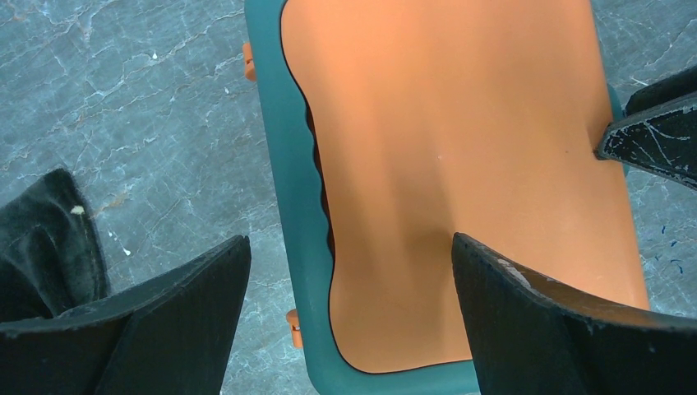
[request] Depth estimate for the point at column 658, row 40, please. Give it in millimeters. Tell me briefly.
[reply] 288mm.
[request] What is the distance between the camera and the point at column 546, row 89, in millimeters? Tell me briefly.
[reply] 148mm, roughly.
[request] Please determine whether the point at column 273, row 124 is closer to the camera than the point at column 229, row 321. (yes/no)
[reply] no
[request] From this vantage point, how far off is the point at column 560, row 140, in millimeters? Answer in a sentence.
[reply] The camera is 147mm from the point at column 560, row 140.
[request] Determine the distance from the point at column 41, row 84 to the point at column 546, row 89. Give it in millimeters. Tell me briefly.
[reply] 437mm or so.
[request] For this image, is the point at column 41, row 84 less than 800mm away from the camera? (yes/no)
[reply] yes
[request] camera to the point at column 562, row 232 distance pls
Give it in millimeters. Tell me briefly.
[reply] Estimated at 147mm.
